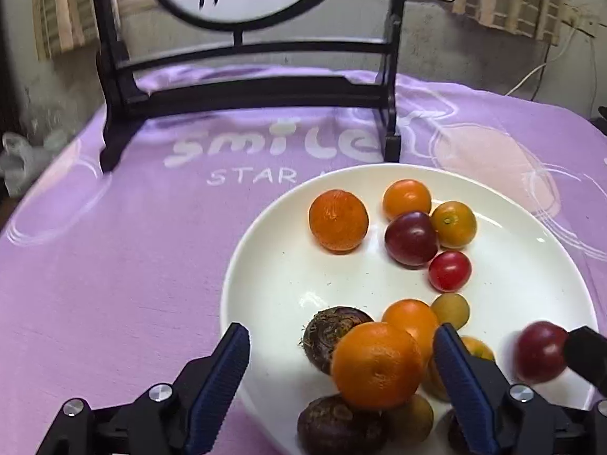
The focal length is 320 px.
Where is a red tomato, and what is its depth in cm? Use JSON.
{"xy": [449, 270], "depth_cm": 20.6}
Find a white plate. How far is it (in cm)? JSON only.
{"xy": [279, 277], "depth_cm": 21.8}
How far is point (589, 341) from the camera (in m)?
0.093
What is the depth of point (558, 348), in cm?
15.0
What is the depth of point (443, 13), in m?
0.736
